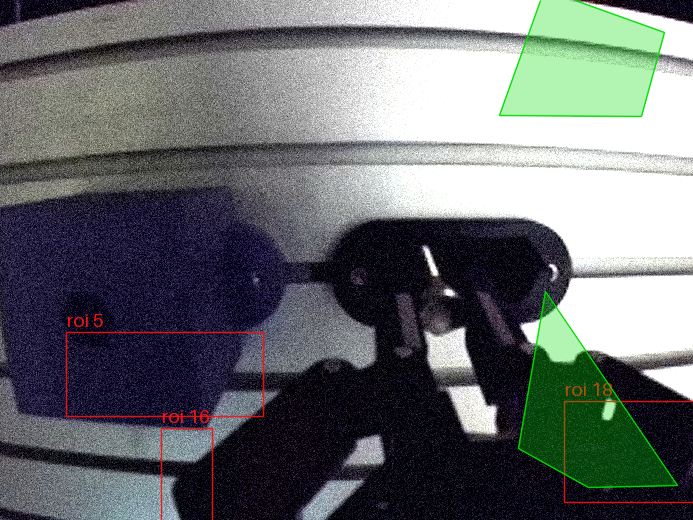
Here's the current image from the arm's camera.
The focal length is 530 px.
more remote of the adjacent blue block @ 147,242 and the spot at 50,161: The spot at 50,161.
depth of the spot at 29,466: 244 mm.
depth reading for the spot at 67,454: 246 mm.
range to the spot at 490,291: 219 mm.
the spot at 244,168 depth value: 219 mm.
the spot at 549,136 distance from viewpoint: 217 mm.
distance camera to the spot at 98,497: 247 mm.
